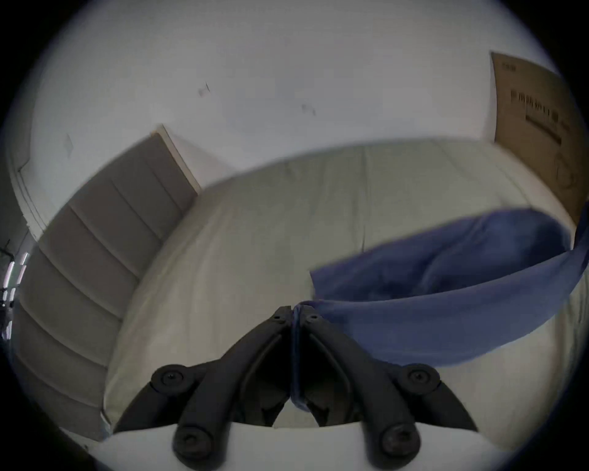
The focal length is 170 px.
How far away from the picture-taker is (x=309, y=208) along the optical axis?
356 millimetres

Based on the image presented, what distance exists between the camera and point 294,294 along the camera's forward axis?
0.234 m

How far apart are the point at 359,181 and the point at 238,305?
0.357 metres

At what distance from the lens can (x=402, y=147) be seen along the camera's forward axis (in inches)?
17.67

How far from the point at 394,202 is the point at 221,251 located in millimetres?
363

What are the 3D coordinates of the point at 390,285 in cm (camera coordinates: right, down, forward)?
(12.2, 6.2, 19.4)

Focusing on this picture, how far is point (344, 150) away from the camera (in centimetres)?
52.5

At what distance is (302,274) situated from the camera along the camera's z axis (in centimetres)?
25.2

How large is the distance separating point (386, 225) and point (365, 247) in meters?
0.059

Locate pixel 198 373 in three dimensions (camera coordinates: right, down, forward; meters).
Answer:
(-0.038, 0.054, 0.047)

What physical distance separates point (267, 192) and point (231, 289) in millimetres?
286

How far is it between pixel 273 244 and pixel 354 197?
0.188 metres

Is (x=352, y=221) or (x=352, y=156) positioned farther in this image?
(x=352, y=156)

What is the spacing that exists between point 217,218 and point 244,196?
0.102 metres

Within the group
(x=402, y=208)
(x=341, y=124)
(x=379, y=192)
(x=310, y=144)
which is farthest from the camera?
(x=310, y=144)

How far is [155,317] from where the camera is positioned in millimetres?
273

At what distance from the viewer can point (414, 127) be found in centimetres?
47.2

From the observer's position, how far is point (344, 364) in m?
0.054

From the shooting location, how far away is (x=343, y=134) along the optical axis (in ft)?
1.816

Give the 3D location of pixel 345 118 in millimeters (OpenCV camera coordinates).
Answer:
(180, -415, 510)

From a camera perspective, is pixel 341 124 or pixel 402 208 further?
pixel 341 124

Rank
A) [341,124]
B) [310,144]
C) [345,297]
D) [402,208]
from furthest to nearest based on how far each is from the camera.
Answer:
[310,144] → [341,124] → [402,208] → [345,297]

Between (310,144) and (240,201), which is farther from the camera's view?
(310,144)
